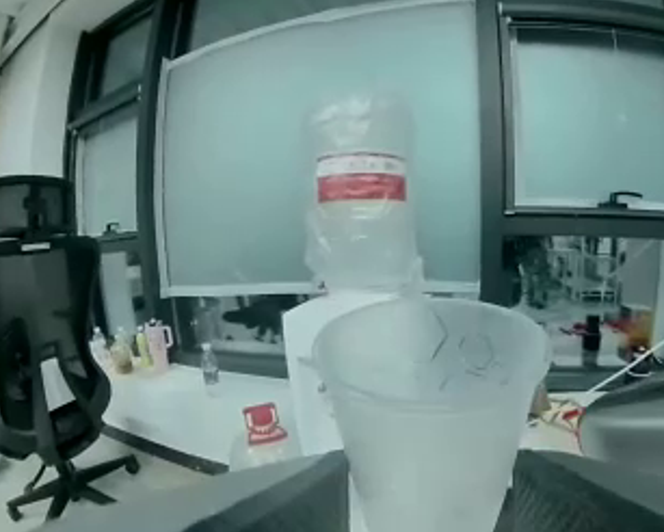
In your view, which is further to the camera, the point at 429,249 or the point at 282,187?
the point at 282,187

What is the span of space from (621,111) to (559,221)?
1.721ft

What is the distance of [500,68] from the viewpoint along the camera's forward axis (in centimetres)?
98.0

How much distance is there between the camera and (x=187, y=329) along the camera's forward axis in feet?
6.108

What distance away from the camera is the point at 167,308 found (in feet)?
5.929

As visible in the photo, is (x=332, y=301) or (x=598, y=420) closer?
(x=598, y=420)

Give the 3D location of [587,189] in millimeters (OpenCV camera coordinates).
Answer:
(899, -308, 935)

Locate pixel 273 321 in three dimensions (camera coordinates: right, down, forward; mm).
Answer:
(-291, 266, 1636)

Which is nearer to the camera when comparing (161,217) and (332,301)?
(332,301)

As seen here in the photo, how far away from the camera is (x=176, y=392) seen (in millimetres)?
1386

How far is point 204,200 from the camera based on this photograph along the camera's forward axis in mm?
1648

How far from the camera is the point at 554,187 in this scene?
985mm

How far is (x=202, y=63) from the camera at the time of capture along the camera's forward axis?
1612 mm

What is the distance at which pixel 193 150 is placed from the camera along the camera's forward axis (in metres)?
1.656

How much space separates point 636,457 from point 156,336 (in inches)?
73.75

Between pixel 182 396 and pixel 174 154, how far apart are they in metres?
1.187

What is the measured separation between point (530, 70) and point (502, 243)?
26.93 inches
